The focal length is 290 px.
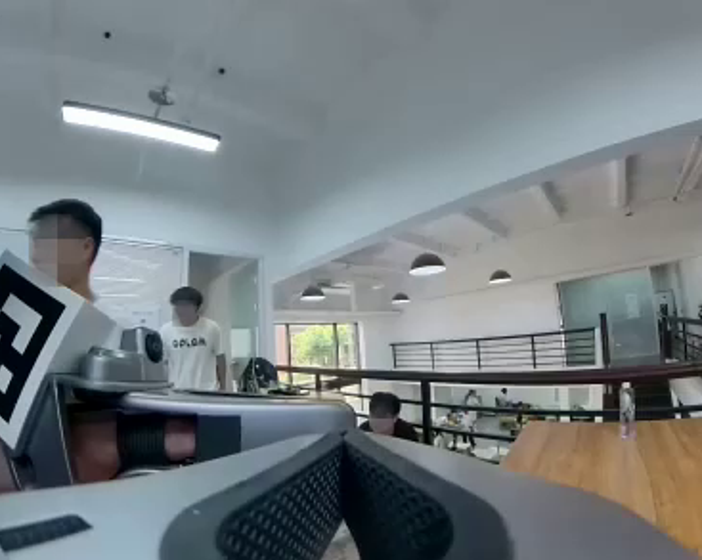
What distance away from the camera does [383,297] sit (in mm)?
6988

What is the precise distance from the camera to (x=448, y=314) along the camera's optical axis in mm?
6651

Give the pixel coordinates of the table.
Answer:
(681, 484)

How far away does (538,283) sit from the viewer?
5355mm

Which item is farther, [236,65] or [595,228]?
[595,228]

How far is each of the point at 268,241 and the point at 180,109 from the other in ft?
5.390

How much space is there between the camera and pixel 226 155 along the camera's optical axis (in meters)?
2.951

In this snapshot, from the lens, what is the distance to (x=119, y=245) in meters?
2.218

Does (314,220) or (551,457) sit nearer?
(551,457)

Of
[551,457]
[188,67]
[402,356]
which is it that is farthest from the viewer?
[402,356]

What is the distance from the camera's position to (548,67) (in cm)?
126.8

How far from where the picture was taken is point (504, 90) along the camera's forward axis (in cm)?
148.1

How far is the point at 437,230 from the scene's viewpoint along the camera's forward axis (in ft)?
17.300

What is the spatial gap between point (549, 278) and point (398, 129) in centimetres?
491.8

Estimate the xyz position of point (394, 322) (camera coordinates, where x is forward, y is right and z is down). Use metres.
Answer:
(7.679, 1.193, 1.134)

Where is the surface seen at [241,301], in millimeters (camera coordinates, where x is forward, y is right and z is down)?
(3335, -1311, 247)

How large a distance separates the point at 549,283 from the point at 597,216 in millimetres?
1656

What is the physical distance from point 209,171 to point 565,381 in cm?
351.7
